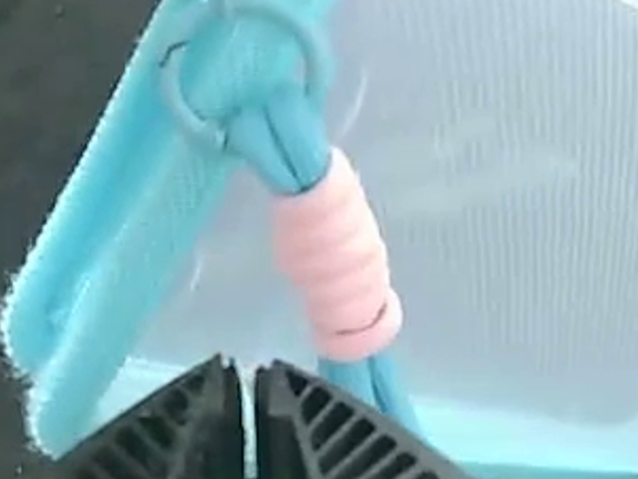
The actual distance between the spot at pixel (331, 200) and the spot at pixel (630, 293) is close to 11.4 cm.
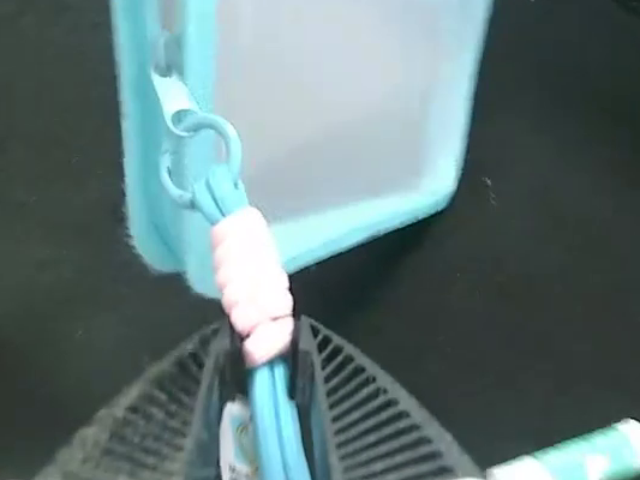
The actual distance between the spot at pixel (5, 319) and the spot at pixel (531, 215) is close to 27.4 cm.
